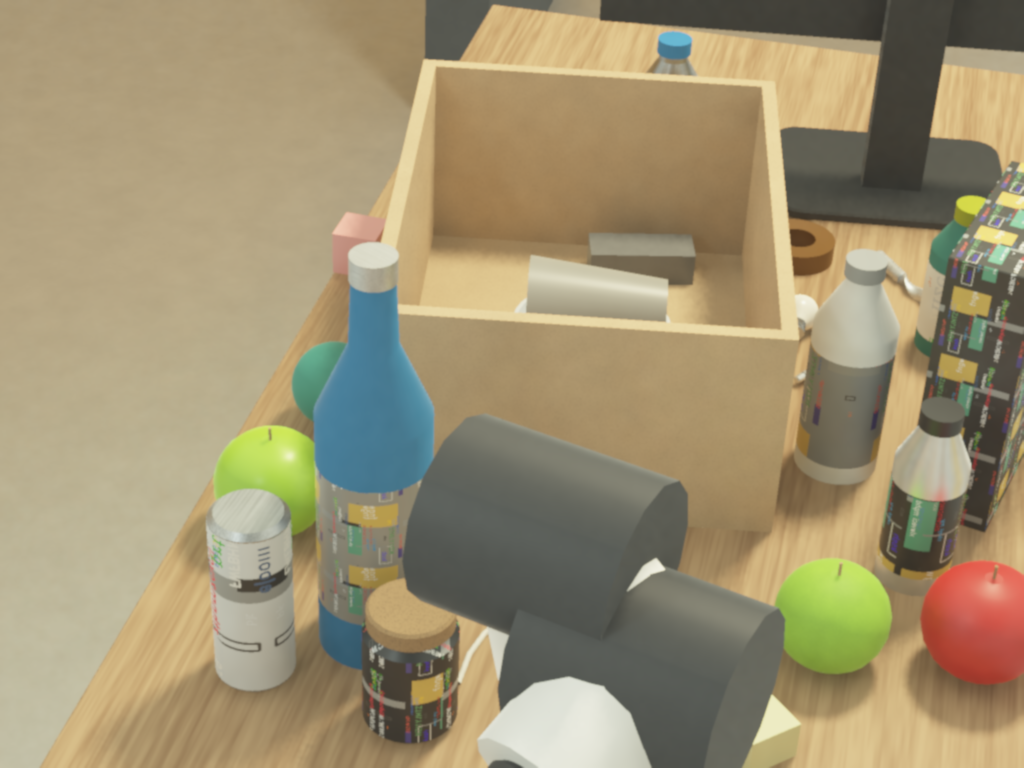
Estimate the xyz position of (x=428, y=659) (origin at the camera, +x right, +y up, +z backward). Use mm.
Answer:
(-52, -170, -1240)

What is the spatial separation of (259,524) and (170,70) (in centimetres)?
268.5

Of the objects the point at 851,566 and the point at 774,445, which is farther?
the point at 774,445

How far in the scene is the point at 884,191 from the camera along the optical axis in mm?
1885

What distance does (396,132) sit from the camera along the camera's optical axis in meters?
3.629

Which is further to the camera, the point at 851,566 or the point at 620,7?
the point at 620,7

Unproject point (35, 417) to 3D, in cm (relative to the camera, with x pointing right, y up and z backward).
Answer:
(-68.3, -4.8, -287.7)

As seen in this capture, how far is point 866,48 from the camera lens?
13.102ft

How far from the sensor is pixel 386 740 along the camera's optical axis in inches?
50.67

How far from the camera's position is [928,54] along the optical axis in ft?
5.933

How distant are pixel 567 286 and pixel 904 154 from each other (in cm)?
51.5

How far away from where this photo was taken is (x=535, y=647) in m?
0.820

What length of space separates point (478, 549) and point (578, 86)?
3.097 ft

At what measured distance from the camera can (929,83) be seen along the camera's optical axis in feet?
5.986

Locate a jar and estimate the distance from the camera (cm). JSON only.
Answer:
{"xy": [408, 666], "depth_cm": 123.9}

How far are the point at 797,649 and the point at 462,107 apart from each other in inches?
24.46

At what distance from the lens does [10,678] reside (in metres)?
2.437

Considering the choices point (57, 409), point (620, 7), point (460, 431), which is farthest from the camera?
point (57, 409)
